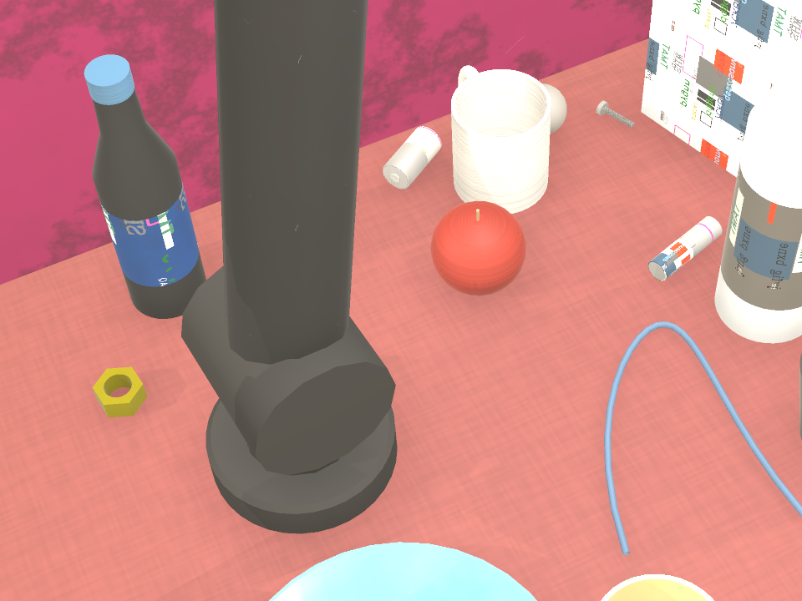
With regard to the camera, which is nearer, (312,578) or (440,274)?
(312,578)

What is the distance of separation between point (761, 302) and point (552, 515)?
216 mm

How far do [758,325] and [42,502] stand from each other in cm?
52.8

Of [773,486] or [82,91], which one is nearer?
[773,486]

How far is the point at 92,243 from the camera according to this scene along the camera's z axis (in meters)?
1.407

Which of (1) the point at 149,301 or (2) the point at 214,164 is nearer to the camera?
(1) the point at 149,301

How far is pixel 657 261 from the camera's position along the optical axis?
1121 mm

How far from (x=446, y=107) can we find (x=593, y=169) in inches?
12.52

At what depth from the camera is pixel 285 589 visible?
0.961 metres

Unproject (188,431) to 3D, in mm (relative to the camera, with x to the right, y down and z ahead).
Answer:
(-154, 95, 1070)

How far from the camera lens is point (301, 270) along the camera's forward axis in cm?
84.2

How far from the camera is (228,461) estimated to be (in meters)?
1.011

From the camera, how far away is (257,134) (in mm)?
770

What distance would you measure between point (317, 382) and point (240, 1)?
0.888 ft

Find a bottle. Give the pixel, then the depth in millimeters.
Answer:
(142, 196), 1026 millimeters

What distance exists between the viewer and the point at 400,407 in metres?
1.073

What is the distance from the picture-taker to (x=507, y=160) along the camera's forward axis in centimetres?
113.2

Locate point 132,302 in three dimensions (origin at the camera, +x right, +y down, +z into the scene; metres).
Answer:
(-0.208, 0.002, 1.146)
